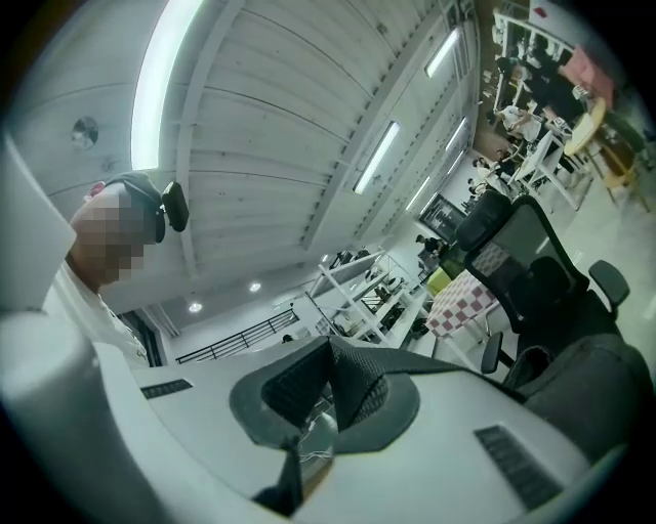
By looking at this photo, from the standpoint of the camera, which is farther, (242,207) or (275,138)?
(242,207)

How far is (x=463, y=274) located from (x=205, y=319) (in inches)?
345.29

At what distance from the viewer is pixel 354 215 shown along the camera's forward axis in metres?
3.637

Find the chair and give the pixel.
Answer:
(533,271)

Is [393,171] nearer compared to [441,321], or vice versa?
[441,321]

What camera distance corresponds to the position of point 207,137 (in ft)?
3.062

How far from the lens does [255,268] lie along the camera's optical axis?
2.593 metres

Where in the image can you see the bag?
[595, 394]

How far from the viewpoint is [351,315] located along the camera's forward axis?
5.738m

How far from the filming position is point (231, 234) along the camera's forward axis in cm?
185.0

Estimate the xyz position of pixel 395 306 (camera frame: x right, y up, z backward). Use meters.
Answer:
(1.540, -1.064, -3.359)

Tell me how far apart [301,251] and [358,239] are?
2.048 metres

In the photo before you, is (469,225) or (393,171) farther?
(393,171)

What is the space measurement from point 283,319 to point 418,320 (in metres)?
6.991

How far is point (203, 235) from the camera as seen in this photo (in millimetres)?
1562

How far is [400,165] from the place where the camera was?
321.9 centimetres

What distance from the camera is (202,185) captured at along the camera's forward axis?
47.28 inches

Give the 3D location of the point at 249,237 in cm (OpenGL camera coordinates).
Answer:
(-114.9, 33.2, -209.9)

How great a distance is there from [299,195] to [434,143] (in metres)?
4.442
